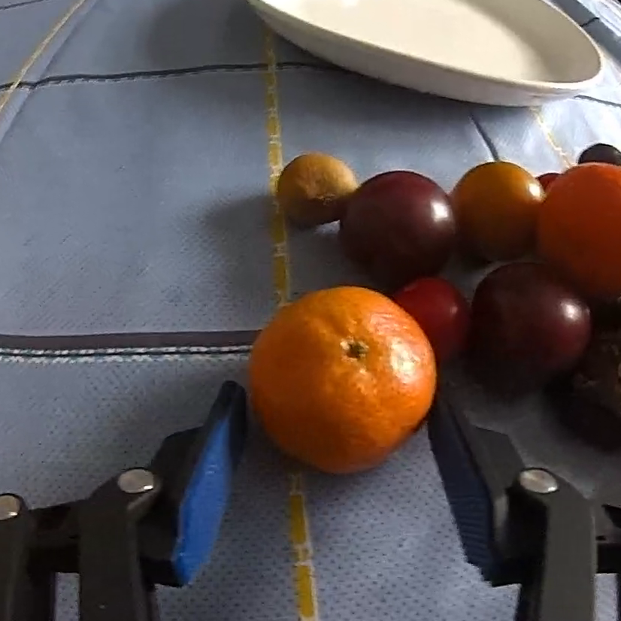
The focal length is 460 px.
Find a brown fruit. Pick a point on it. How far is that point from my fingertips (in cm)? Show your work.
Where the fingertips would meet: at (334, 400), depth ~ 13.1 cm
Brown fruit: at (314, 186), depth ~ 16.0 cm
Ahead = object depth - fingertip depth = 16.0 - 13.1 = 2.9 cm
Right of the fingertips ~ -0.7 cm
Down from the fingertips ~ -6.8 cm
Straight-line distance = sqrt(ahead**2 + right**2 + down**2) = sqrt(2.9**2 + (-0.7)**2 + (-6.8)**2) = 7.4 cm
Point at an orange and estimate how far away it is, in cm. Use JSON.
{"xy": [343, 376], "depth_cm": 9.9}
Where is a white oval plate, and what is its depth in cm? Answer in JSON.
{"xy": [402, 16], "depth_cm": 30.1}
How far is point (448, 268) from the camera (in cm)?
16.9
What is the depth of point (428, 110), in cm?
23.3
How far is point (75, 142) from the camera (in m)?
0.187
